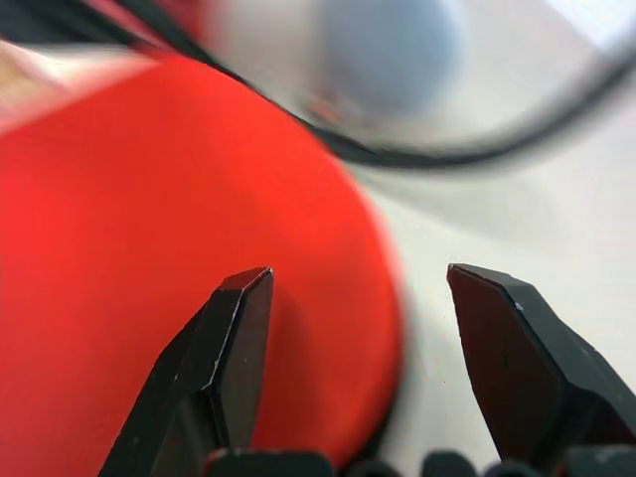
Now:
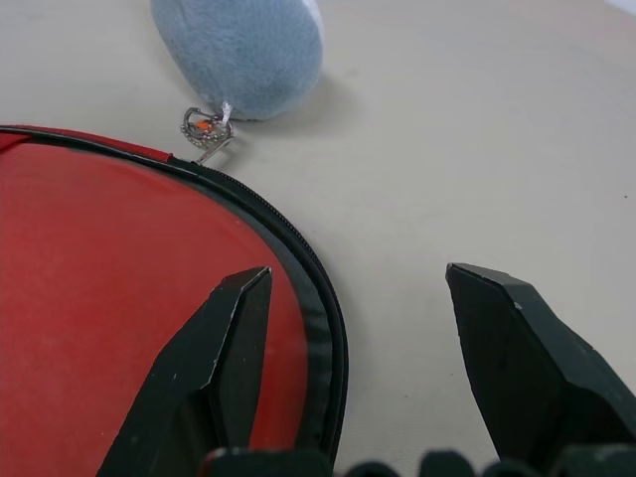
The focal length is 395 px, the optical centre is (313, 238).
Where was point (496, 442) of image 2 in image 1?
on the gripper
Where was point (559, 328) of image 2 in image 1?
on the gripper
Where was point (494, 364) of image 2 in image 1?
on the gripper
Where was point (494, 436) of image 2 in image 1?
on the gripper
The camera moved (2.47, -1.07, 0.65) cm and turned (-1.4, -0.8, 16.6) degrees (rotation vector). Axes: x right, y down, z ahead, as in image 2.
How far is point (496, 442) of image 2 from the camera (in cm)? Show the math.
Match in image 1: it moves with the camera, so can't triangulate
Depth ≈ 7.6 cm
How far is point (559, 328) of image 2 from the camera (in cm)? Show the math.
Match in image 1: it moves with the camera, so can't triangulate
Depth ≈ 6.8 cm
